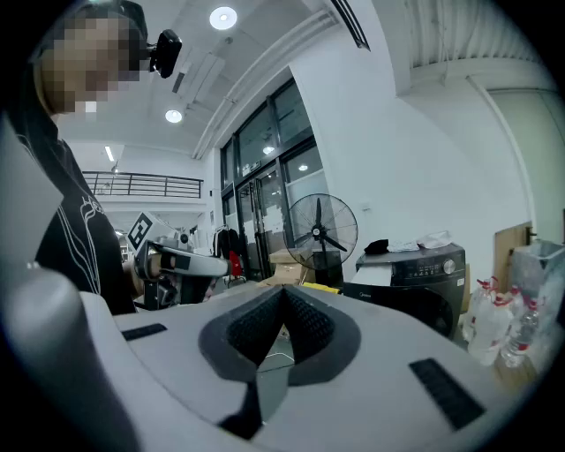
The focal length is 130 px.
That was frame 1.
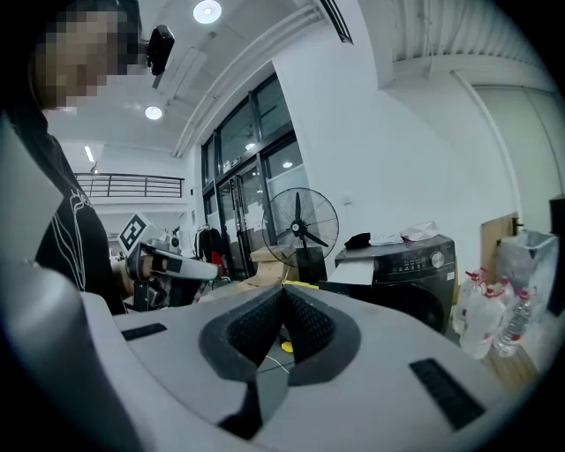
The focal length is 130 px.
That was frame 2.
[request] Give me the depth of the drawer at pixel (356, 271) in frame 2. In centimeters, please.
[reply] ~52 cm
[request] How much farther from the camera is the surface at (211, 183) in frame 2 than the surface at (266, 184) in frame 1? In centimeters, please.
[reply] 77 cm
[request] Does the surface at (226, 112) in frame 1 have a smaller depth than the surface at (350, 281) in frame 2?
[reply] no
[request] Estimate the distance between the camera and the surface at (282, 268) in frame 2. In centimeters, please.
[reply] ~163 cm
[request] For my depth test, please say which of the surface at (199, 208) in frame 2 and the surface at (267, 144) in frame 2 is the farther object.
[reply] the surface at (199, 208) in frame 2
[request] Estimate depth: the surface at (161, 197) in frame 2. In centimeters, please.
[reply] ~384 cm
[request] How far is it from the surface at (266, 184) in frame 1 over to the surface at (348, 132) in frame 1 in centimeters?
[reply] ~200 cm
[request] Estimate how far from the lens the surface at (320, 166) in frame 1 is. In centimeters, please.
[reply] ~209 cm
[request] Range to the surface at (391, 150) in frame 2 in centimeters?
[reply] ~98 cm
